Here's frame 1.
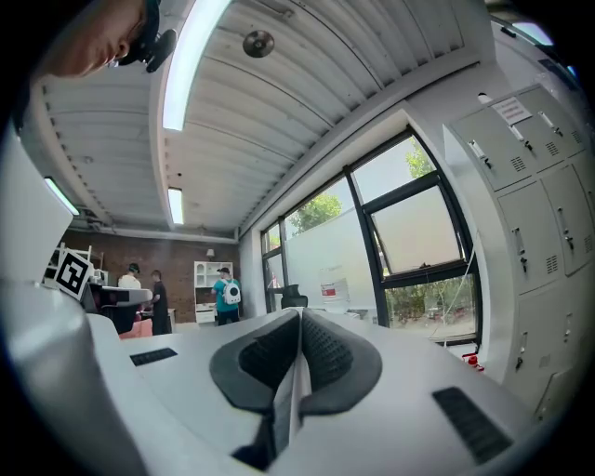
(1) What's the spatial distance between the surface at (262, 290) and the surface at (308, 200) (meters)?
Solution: 2.6m
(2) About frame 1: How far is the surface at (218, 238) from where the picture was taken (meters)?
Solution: 4.0m
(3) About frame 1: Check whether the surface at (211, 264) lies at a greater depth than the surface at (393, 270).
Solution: yes
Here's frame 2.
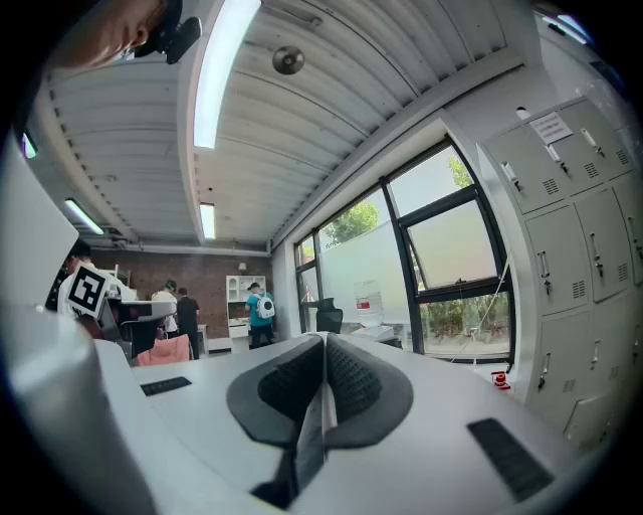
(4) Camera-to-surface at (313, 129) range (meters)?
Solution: 1.5m
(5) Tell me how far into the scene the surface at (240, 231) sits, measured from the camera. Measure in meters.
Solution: 3.7m
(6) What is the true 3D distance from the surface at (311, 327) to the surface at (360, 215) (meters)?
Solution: 3.0m
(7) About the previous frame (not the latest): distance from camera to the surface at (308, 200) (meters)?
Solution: 2.6m
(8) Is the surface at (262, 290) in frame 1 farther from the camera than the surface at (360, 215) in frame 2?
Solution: yes
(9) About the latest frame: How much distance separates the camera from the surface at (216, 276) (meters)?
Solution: 3.8m
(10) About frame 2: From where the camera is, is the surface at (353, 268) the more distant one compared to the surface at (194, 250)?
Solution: no
